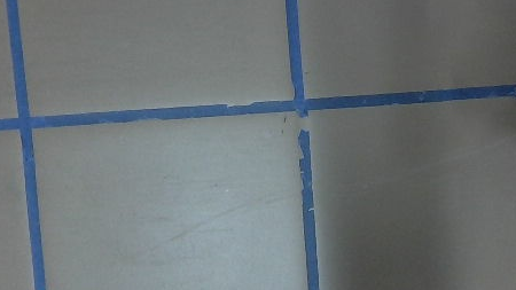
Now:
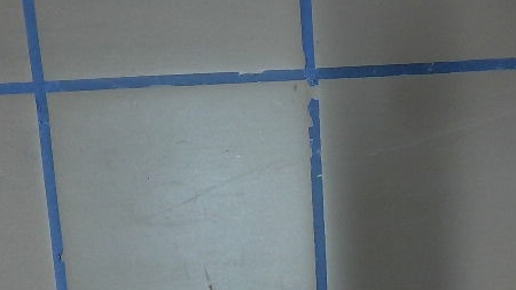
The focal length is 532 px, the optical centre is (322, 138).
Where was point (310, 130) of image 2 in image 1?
[300, 162]
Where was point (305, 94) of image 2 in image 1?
[295, 126]
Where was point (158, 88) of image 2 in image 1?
[146, 122]
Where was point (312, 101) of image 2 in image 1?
[302, 132]
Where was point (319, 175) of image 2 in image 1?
[311, 209]
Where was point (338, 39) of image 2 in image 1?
[328, 69]
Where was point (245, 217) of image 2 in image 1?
[235, 253]
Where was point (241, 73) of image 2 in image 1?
[229, 106]
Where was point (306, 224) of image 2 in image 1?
[298, 260]
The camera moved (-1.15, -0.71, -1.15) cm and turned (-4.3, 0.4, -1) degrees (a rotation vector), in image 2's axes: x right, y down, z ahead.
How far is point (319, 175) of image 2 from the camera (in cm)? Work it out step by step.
Same point in image 1: (311, 209)
Lens distortion: small
With the camera's turn undone = (311, 209) rotated by (4.3, -0.4, 1) degrees = (306, 168)
Parallax in x = 306 - 319 = -13 px
Pixels from centre = 306 - 322 = -16 px
Depth = (focal length * move right - pixels from centre * move ahead) / parallax = (532 * (-1.15) - (-16) * (-1.15)) / (-13) = (-611.8 - 18.4) / (-13) = -630.2 / (-13) = 48.5 cm
